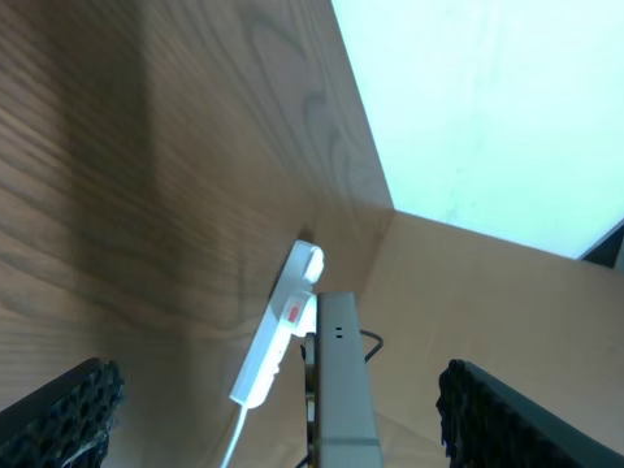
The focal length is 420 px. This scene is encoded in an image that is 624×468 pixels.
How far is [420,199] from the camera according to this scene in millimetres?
846

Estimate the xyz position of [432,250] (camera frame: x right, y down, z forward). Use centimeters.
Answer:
(25.1, 3.4, 91.0)

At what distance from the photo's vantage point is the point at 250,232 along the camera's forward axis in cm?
41.5

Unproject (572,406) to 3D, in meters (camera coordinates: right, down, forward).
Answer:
(0.445, 0.295, 0.749)

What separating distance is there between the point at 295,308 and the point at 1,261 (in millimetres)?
318

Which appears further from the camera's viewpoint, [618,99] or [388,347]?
[388,347]

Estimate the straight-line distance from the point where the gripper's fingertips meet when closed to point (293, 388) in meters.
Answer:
0.653

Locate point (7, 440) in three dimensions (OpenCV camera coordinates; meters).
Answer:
(-0.045, 0.030, 0.058)

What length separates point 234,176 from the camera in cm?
35.9

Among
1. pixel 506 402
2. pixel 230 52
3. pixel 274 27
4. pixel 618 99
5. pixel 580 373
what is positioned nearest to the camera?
pixel 506 402

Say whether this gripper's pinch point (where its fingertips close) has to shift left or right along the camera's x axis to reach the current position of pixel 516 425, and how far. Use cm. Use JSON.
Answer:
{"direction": "right", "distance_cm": 4.2}

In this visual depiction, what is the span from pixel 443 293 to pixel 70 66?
2.627 ft

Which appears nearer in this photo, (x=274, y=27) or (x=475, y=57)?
(x=274, y=27)

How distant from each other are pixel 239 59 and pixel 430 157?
0.425 meters

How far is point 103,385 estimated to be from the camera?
90 millimetres

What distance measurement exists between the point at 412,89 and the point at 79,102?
40.4cm

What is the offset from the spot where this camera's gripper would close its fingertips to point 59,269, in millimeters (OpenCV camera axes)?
(-137, -13, 135)

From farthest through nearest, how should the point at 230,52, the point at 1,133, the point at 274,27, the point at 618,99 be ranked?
the point at 618,99, the point at 274,27, the point at 230,52, the point at 1,133

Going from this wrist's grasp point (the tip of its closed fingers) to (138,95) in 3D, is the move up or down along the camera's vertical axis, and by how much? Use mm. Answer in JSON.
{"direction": "up", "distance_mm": 116}

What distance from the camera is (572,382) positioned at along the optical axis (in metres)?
0.760

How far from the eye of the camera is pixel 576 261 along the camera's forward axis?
2.695ft

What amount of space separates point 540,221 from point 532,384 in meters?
0.293

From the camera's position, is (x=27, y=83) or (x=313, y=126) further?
(x=313, y=126)

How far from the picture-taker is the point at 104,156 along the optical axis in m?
0.235

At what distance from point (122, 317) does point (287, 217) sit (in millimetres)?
234

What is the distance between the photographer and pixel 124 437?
332mm

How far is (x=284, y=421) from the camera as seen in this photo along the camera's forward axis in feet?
2.365
